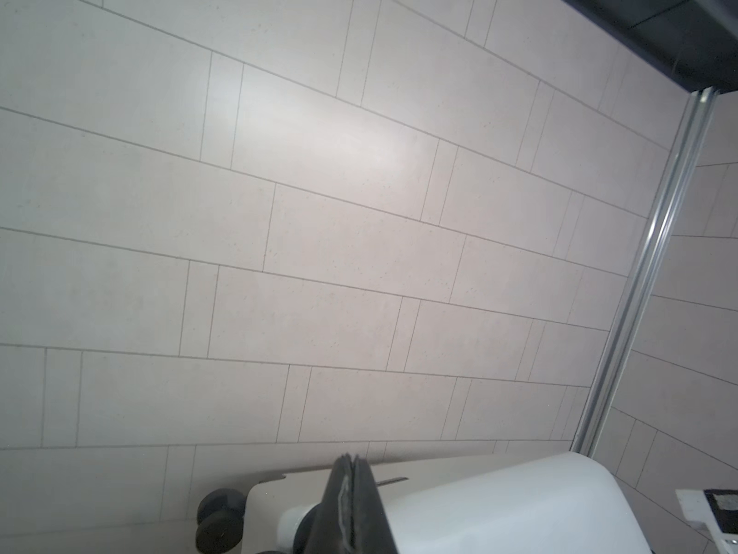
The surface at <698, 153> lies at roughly 27.0 inches from the camera.
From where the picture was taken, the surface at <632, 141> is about 26.7 inches away.
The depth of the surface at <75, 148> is 13.7 inches.
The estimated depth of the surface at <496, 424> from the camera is 26.0 inches.
